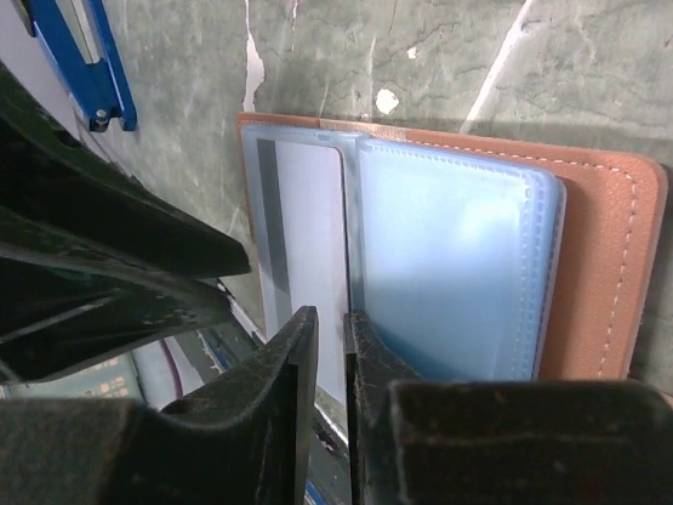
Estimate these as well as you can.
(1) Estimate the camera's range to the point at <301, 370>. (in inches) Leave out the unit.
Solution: 4.3
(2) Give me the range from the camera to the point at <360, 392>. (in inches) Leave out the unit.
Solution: 3.3
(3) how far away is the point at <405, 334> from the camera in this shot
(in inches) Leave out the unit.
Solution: 4.9
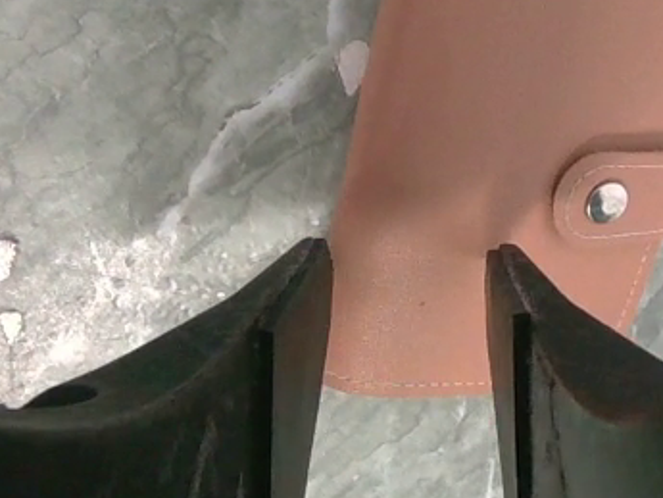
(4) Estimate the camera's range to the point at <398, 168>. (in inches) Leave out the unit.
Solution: 5.9
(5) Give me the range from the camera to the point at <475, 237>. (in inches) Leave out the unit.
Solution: 6.2
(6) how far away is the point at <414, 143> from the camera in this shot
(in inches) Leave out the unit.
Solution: 5.8
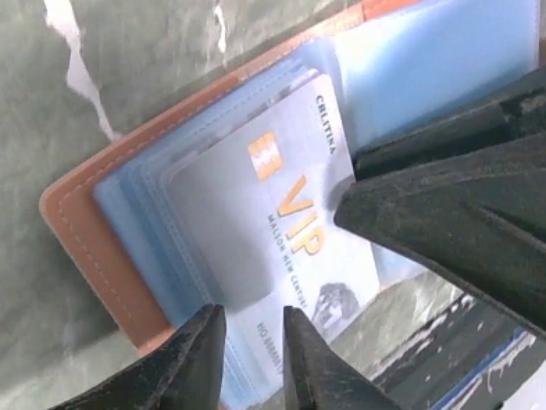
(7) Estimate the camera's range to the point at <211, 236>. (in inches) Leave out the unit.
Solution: 5.6
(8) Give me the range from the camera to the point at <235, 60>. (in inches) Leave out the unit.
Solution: 5.7
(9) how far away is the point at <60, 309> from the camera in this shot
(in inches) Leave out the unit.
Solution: 5.3
